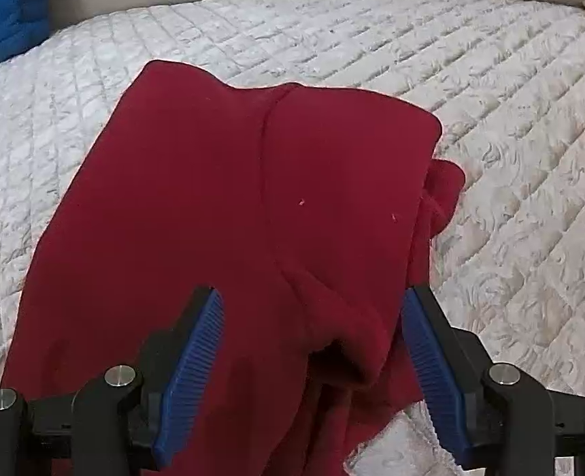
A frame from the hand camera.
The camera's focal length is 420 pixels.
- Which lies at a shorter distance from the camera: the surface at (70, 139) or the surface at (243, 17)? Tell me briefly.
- the surface at (70, 139)
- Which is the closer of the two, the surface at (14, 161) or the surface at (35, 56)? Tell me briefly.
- Closer: the surface at (14, 161)
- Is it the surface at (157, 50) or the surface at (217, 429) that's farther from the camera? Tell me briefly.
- The surface at (157, 50), by depth.
